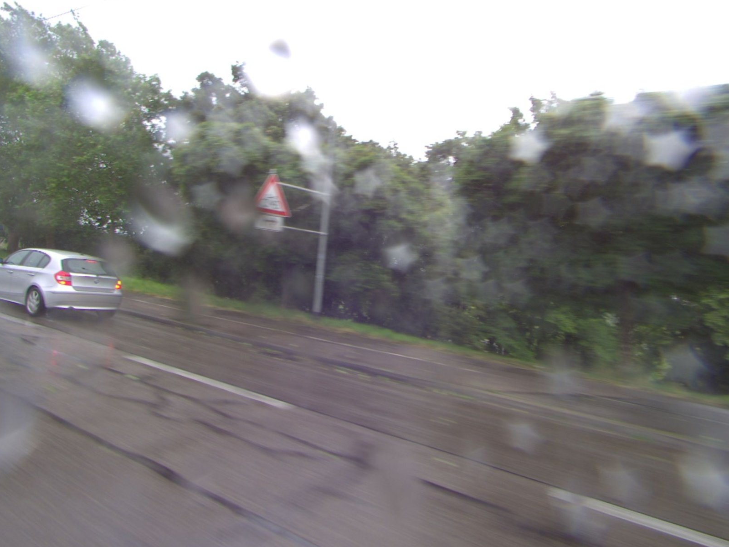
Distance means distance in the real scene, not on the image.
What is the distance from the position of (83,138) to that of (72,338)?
16.0 m

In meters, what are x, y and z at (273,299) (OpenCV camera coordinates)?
(-4.46, 1.21, 21.83)

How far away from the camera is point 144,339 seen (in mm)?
8587

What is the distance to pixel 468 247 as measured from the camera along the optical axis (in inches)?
474

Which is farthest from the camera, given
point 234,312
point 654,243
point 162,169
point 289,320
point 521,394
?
point 162,169

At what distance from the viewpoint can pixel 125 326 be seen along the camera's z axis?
9.65 m

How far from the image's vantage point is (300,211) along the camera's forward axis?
15214 millimetres

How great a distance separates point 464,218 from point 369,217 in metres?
3.35

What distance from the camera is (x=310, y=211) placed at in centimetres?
1500

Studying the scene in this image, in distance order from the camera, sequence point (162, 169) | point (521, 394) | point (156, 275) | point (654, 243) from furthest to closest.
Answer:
point (156, 275), point (162, 169), point (654, 243), point (521, 394)

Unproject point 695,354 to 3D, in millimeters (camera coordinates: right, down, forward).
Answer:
(17717, 4222, 24605)

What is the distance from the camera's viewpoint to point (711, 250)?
30.2 feet

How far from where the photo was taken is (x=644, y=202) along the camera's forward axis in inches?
329

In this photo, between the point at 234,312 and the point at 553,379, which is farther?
the point at 234,312

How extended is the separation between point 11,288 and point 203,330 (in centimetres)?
419

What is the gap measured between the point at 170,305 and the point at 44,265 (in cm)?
459

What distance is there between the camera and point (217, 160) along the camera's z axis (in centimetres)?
1243

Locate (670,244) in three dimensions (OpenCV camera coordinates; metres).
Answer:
(5.67, -0.52, 8.54)

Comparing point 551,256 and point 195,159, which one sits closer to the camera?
point 551,256

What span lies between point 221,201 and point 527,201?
9895 mm

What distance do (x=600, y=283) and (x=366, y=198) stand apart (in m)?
6.79

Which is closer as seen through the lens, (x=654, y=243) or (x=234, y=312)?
(x=654, y=243)

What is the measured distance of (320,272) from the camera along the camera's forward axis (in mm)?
13034
